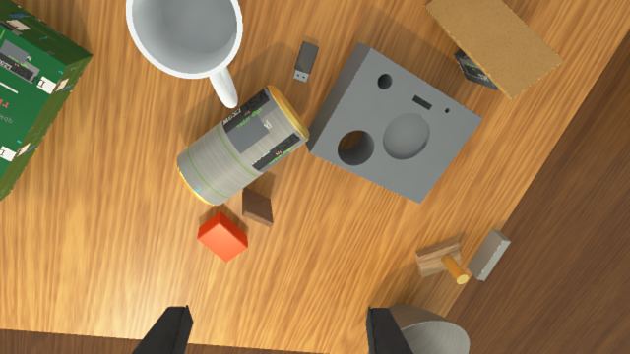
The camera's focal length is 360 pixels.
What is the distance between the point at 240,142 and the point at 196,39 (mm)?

105

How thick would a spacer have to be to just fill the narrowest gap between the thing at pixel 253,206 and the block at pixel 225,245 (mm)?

36

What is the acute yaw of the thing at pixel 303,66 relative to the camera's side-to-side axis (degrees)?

70

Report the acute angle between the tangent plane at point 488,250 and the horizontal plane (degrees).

89

